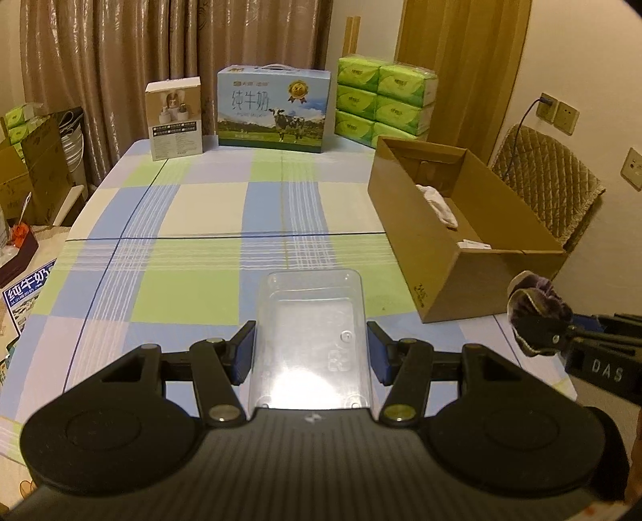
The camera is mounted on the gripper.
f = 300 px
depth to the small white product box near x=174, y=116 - 586 millimeters
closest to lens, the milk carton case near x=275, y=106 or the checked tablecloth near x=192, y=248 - The checked tablecloth
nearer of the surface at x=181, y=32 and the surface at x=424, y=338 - The surface at x=424, y=338
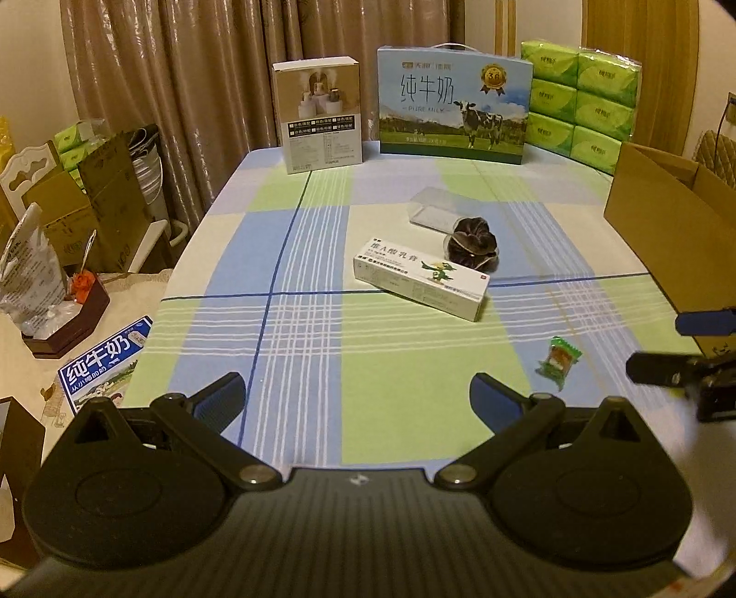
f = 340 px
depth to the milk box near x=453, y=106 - 516 millimeters
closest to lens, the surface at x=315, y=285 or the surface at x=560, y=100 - The surface at x=315, y=285
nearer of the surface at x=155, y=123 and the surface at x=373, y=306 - The surface at x=373, y=306
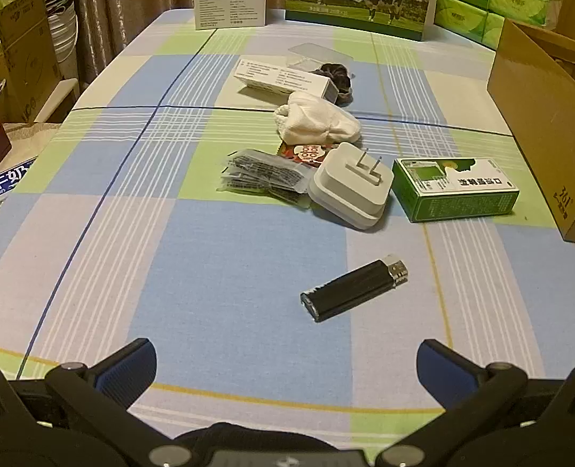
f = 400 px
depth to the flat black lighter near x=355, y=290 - 269 millimeters
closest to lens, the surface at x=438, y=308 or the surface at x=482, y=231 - The surface at x=438, y=308
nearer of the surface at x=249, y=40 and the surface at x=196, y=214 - The surface at x=196, y=214
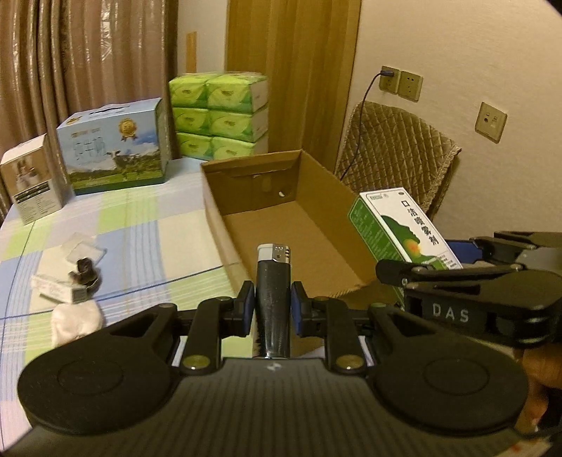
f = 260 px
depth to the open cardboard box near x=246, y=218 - 543 millimeters
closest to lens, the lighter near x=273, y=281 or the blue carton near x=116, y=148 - The lighter
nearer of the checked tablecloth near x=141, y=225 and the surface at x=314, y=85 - The checked tablecloth near x=141, y=225
